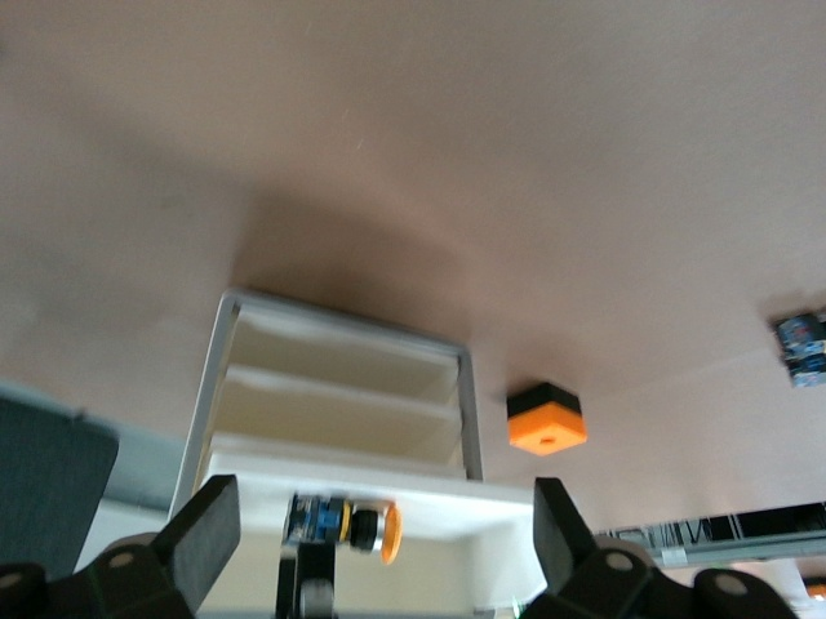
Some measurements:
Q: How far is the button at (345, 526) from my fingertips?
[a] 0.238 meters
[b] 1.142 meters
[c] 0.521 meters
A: [a] 0.238 meters
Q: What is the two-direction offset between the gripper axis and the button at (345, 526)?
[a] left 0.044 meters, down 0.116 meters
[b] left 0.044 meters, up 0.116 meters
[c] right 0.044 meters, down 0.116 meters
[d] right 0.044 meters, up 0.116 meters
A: [a] left 0.044 meters, down 0.116 meters
